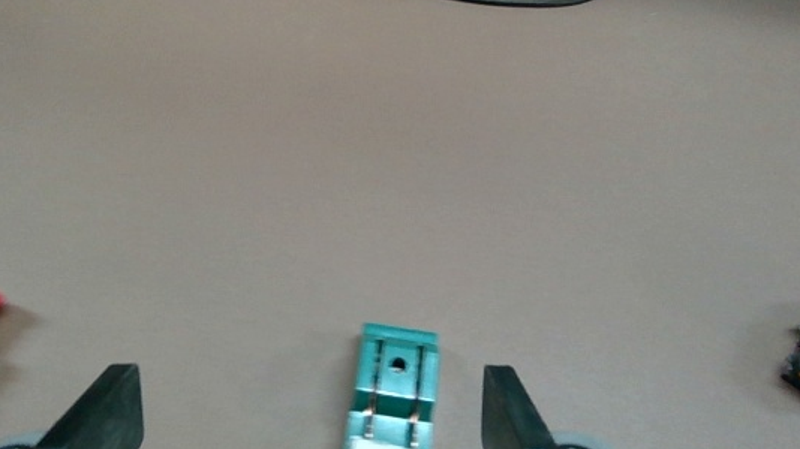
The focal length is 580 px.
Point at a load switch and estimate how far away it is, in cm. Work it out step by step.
Pixel: (390, 437)
Endpoints: (346, 429), (432, 442)
Size in pixels = √((432 - 346)² + (442 - 429)²) = 87 px
True size ≈ 4.4 cm
Depth = focal length · true size / size in pixels = 580 · 4.4 / 87 = 29.3 cm
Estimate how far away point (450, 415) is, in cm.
32.7
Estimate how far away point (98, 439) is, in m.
0.125
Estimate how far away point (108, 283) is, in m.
0.362
